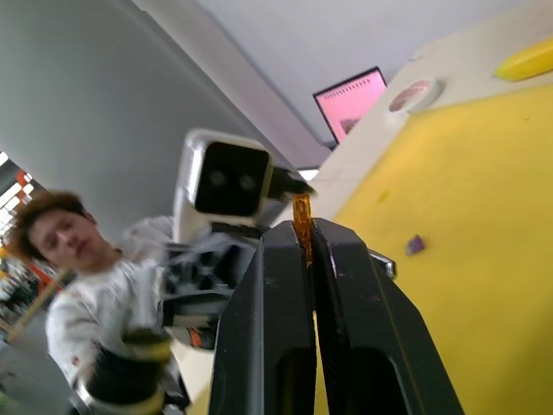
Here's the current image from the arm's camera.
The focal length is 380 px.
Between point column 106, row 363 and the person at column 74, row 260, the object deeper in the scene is the person at column 74, row 260.
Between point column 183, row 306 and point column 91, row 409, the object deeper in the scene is point column 91, row 409.
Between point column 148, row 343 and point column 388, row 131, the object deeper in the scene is point column 388, row 131.
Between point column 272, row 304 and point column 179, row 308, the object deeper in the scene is point column 179, row 308.
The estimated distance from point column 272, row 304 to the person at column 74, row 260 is 98.3 centimeters.
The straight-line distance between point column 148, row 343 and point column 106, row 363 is 3.7 centimeters.
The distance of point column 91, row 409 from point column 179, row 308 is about 20.5 centimeters.
